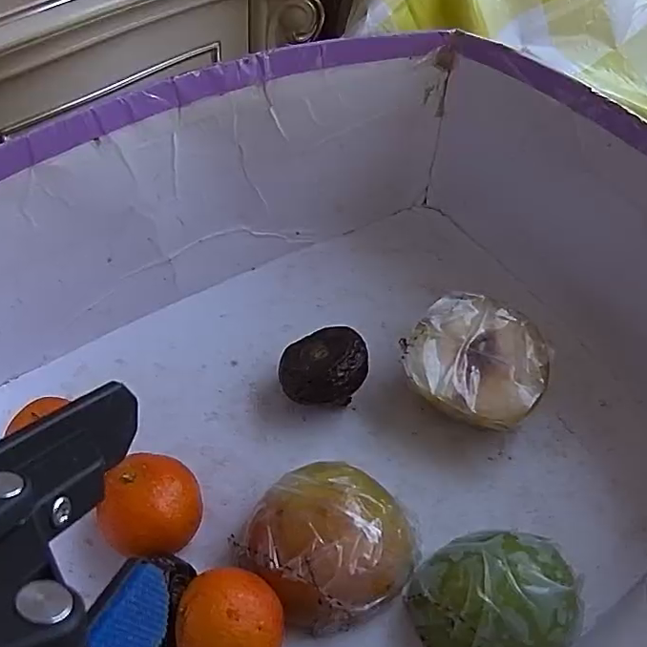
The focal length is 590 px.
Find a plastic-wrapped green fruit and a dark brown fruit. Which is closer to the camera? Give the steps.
Plastic-wrapped green fruit: at (493, 603), depth ≈ 18.5 cm
Dark brown fruit: at (323, 366), depth ≈ 23.9 cm
Depths: 18.5 < 23.9
Answer: plastic-wrapped green fruit
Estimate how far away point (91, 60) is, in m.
0.351
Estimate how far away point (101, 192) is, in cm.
21.8
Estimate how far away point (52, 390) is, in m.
0.247
